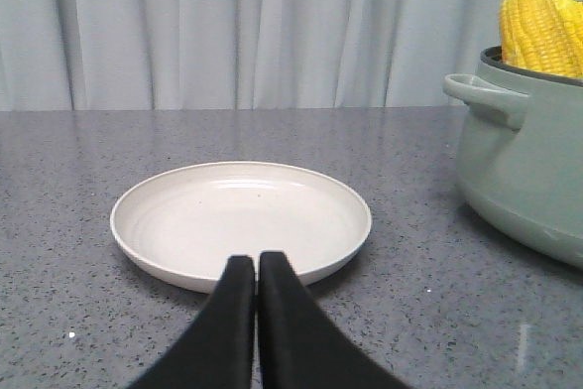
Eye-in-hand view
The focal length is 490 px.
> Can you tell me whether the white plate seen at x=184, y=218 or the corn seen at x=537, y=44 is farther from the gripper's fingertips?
The corn
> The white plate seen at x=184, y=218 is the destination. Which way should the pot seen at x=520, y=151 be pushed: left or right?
Left
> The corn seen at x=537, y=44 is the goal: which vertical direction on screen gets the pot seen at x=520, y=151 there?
Up
